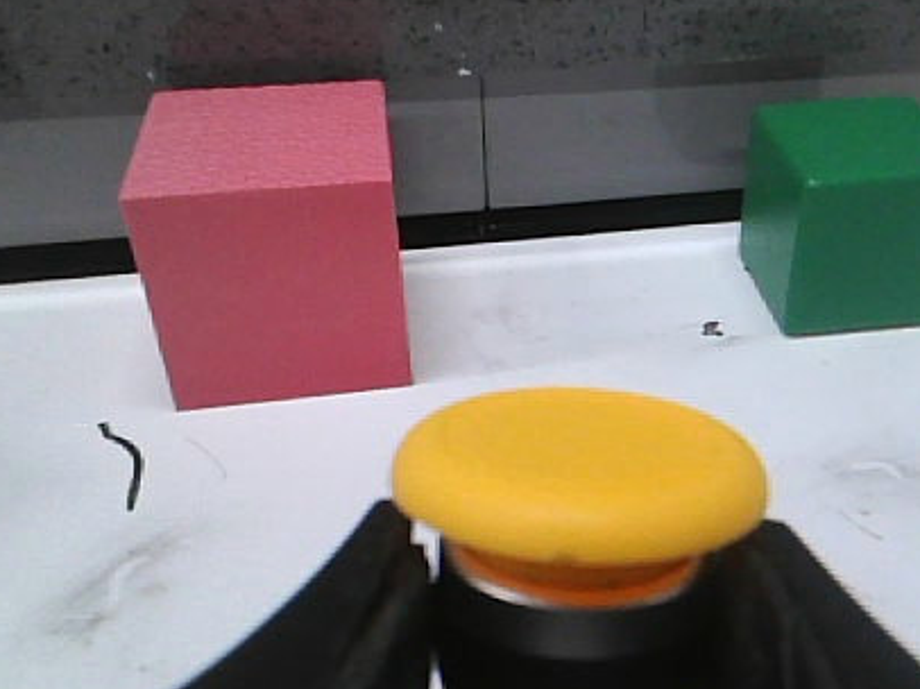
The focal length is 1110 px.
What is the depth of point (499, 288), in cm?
32.6
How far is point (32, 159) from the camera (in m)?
0.312
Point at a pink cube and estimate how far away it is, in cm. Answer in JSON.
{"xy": [259, 189], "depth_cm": 24.8}
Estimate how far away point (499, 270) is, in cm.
33.3
